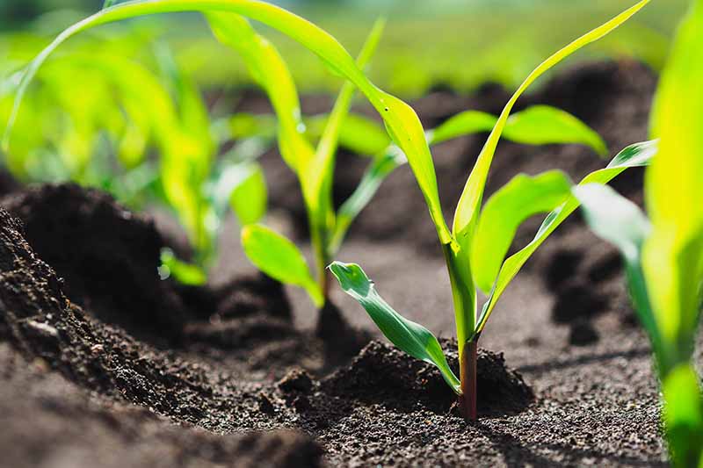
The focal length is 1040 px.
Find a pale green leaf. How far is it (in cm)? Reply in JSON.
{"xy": [327, 159], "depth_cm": 43.3}
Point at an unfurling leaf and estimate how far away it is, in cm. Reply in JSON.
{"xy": [560, 216], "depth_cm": 31.3}
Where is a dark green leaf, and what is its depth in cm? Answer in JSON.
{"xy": [511, 219], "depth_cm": 35.6}
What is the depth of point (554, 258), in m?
0.548
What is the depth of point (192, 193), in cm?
50.7
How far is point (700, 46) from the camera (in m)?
0.253
